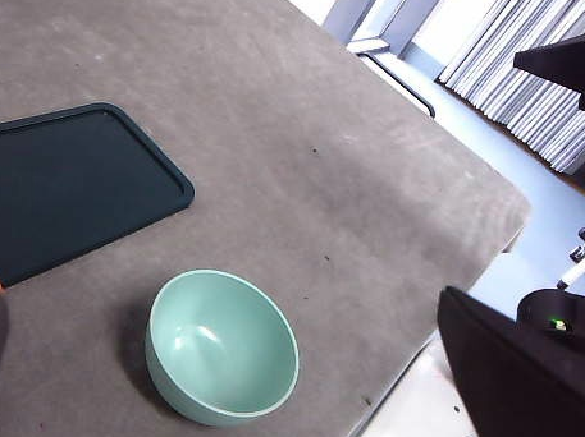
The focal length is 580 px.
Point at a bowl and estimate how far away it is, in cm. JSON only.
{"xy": [220, 344], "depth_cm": 48.1}
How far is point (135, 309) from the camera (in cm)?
48.3
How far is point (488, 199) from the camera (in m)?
0.91
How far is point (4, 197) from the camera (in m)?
0.51
